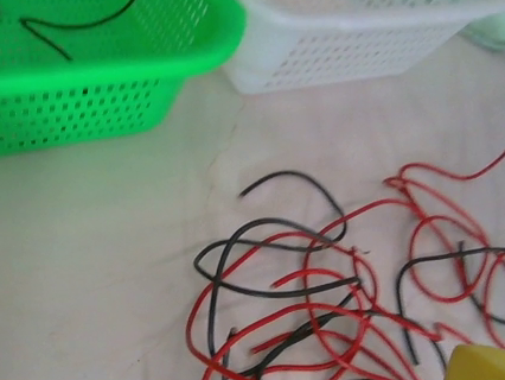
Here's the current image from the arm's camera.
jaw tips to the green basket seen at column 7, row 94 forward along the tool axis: 15 cm.
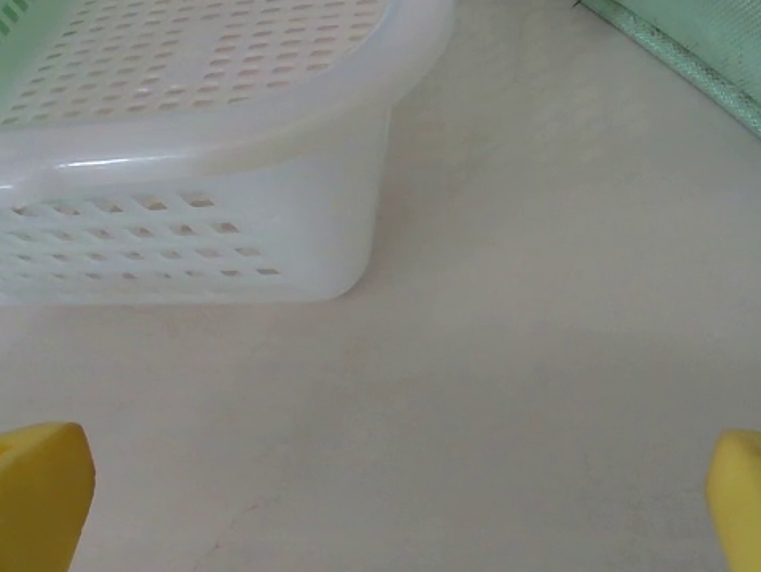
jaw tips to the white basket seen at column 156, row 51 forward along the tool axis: 23 cm.
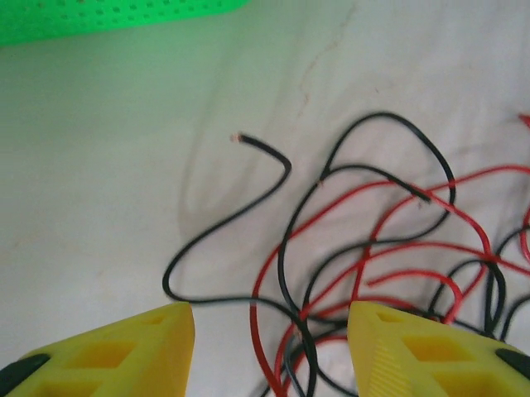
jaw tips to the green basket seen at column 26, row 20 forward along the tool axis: 8 cm.
